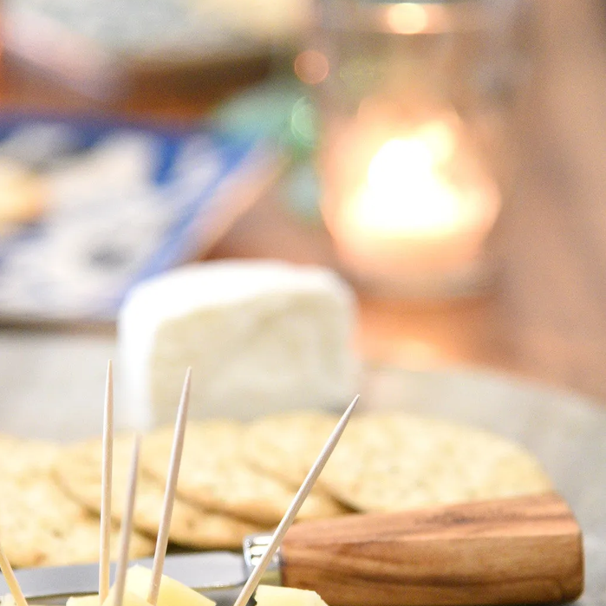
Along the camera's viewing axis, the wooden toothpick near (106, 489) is 512 mm out.
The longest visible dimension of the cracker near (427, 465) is 58 mm.
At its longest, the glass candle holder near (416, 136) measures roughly 99 mm.
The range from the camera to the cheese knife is 529 mm.
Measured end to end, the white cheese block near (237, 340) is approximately 69 mm.
